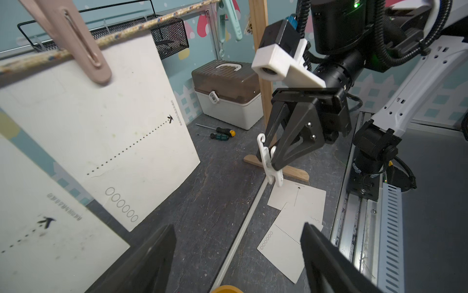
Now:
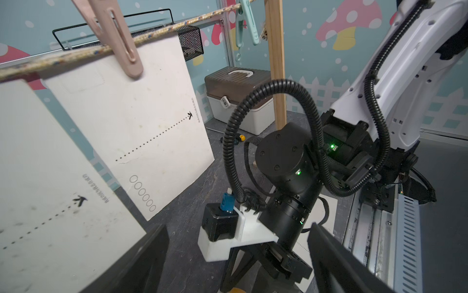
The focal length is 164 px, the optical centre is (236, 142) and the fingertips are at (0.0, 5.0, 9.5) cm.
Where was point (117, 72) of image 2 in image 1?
[81, 78]
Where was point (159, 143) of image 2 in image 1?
[136, 151]
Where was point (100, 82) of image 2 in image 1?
[61, 91]
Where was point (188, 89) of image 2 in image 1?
[166, 91]
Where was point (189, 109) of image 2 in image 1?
[169, 112]
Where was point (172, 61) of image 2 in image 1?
[146, 63]
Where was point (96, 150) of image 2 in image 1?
[62, 165]
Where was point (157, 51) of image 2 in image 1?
[127, 53]
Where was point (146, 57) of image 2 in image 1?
[114, 60]
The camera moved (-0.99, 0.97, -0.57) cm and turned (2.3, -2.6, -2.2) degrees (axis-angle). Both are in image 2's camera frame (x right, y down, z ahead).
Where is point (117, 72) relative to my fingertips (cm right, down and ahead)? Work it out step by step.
In image 1: (81, 78)
Lens distortion: small
With the camera's turn undone = (81, 78) rotated by (-2.3, 2.6, 2.2) degrees = (99, 82)
Shift in x = 99 - 117 = -18 px
Pixels from centre = 99 - 236 = -137 px
Depth = (focal length * move right - pixels from centre * move ahead) / shift = (164 * (-0.99) - (-137) * (-0.57)) / (-18) = (-162.36 - 78.09) / (-18) = -240.45 / (-18) = 13.4 cm
Right of the camera ~ -9.8 cm
Down from the camera ~ -5.3 cm
From the fingertips = (right, down, depth) - fingertips = (-9.8, -5.3, 13.4) - (0.0, 5.0, 9.5) = (-9.8, -10.3, 3.9) cm
Is that point where the fingertips would close? no
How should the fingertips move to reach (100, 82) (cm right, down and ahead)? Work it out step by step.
In image 1: (61, 91)
Lens distortion: small
With the camera's turn undone = (61, 91) rotated by (-2.3, 2.6, 2.2) degrees = (80, 94)
Shift in x = 80 - 100 = -20 px
Pixels from centre = 80 - 236 = -156 px
Depth = (focal length * move right - pixels from centre * move ahead) / shift = (164 * (-0.99) - (-156) * (-0.57)) / (-20) = (-162.36 - 88.92) / (-20) = -251.28 / (-20) = 12.6 cm
Right of the camera ~ -10.5 cm
Down from the camera ~ -4.3 cm
From the fingertips = (right, down, depth) - fingertips = (-10.5, -4.3, 12.6) - (0.0, 5.0, 9.5) = (-10.5, -9.3, 3.1) cm
Is that point where the fingertips would close? no
